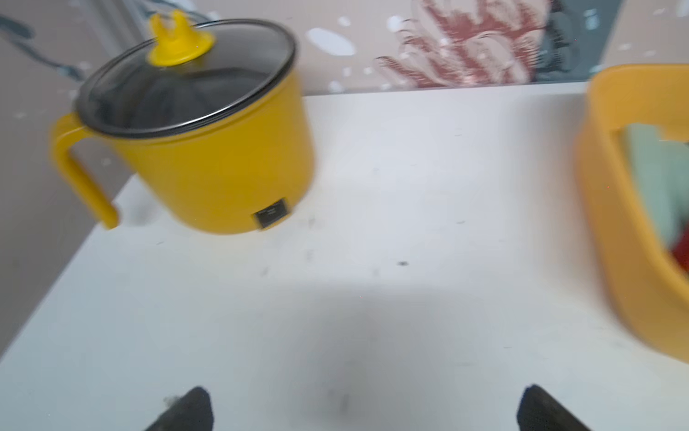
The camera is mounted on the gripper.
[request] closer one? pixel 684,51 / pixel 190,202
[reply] pixel 190,202
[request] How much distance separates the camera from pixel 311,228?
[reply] 30.1 centimeters
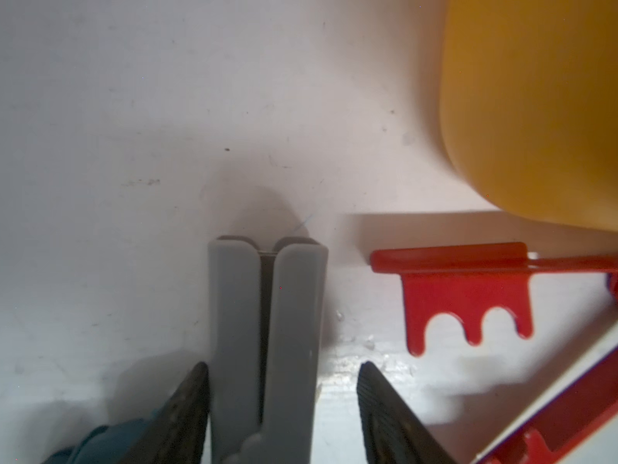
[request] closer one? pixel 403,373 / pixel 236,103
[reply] pixel 236,103
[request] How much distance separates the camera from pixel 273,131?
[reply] 9.9 centimeters
